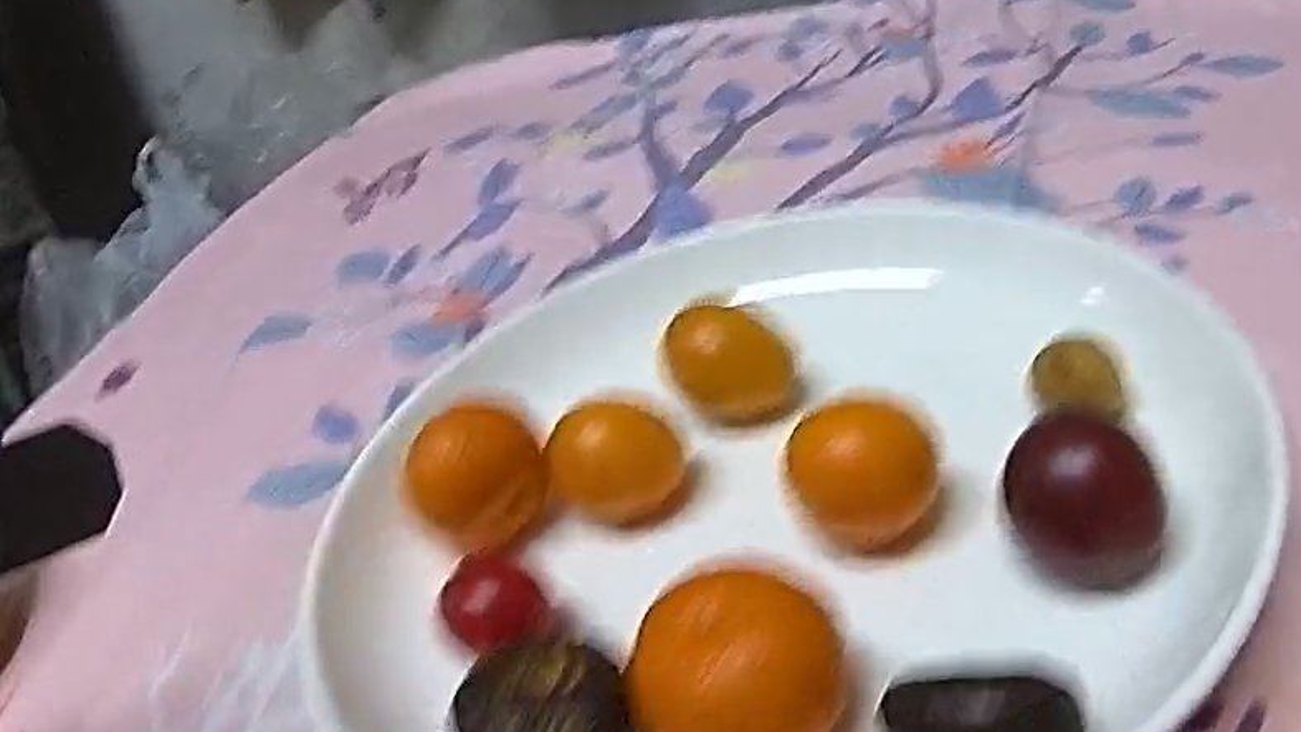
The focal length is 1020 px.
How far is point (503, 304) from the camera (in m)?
0.42
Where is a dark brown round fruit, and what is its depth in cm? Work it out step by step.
Position in the image: (1077, 484)
Edge pixels: (1083, 415), (1083, 587)
Size in pixels = 587 - 415 = 172 px
Physical size ≈ 3.8 cm
Distance = focal length · physical size / size in pixels = 1020 · 3.8 / 172 = 22.5 cm
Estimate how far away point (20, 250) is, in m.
1.44
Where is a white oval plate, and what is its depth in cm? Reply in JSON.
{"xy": [929, 304], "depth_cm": 31.9}
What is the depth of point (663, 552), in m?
0.28
